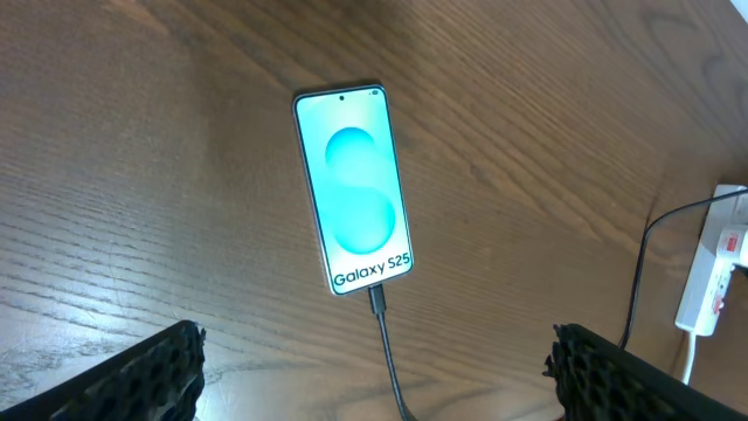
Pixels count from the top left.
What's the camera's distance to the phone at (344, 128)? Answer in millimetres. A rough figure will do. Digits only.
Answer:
267
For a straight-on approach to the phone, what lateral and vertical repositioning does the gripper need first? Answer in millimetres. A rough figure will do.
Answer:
left 23, up 7
